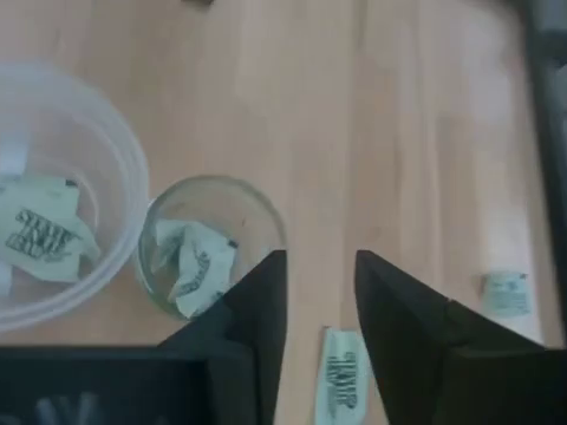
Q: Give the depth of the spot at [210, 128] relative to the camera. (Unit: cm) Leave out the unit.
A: 24.1
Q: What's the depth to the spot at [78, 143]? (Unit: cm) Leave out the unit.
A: 17.8
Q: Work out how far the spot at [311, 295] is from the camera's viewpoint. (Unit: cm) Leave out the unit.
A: 24.4
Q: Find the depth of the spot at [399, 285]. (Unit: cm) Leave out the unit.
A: 8.2
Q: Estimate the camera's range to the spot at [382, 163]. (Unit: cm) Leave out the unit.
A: 30.1
